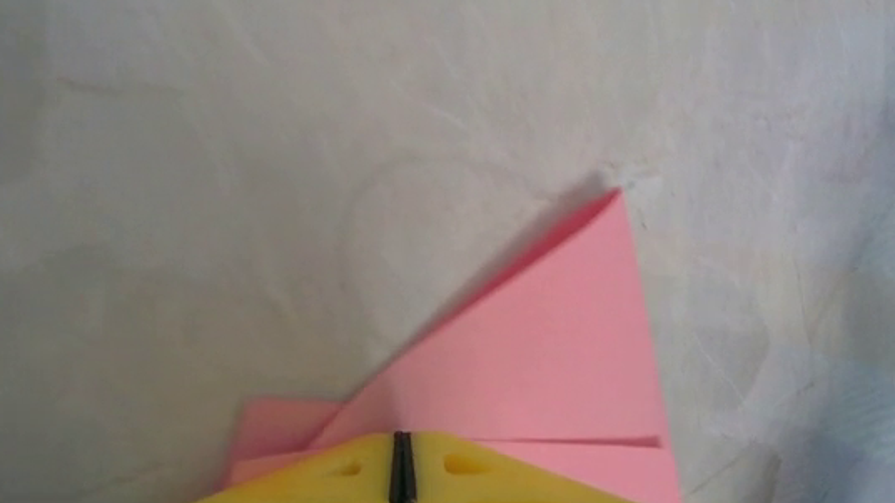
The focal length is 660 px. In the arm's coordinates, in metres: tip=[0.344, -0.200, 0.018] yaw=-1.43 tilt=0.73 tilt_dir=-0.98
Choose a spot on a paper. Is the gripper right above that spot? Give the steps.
Paper: pixel (540, 371)
Spot straight below the gripper: (393, 459)
Gap right in the image ~ 0.031 m
Gap up in the image ~ 0.005 m
Image right, in the arm's axes = (cos(yaw), sin(yaw)) = (cos(-1.43), sin(-1.43)) = (0.140, -0.990)
Image up, in the arm's axes = (-sin(yaw), cos(yaw)) = (0.990, 0.140)
Move = gap right * image right + gap up * image up = 0.031 * (0.140, -0.990) + 0.005 * (0.990, 0.140) = (0.009, -0.030) m
Target = tip + move = (0.344, -0.200) + (0.009, -0.030) = (0.353, -0.230) m
Length of the move = sqrt(0.009**2 + (-0.030)**2) = 0.031 m
Lined up (within 0.02 m)? 0.031 >= 0.02, so no
